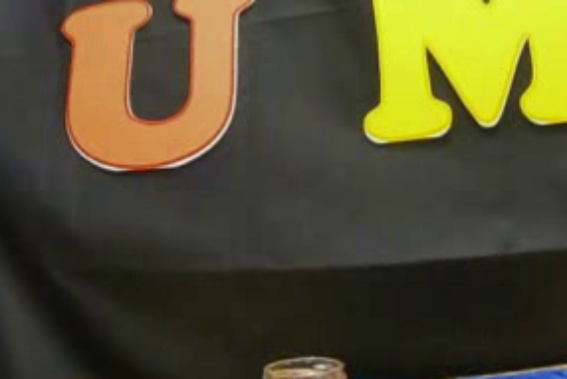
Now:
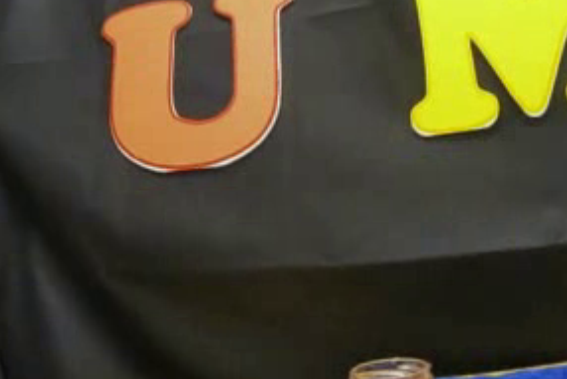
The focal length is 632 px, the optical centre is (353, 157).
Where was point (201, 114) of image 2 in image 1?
[156, 114]
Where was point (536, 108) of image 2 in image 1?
[489, 118]
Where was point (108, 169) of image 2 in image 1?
[63, 166]
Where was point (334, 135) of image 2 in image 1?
[287, 139]
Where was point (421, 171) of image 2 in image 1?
[372, 178]
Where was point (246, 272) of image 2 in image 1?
[195, 274]
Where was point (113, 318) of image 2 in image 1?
[65, 315]
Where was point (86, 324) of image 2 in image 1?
[37, 320]
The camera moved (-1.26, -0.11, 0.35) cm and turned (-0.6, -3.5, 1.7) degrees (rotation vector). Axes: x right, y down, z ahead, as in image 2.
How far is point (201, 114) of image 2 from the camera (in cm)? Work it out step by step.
Same point in image 1: (156, 114)
Lens distortion: too large to triangulate
Estimated depth ≈ 78.6 cm
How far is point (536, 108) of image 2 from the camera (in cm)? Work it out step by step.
Same point in image 1: (489, 118)
Lens distortion: too large to triangulate
Estimated depth ≈ 73.2 cm
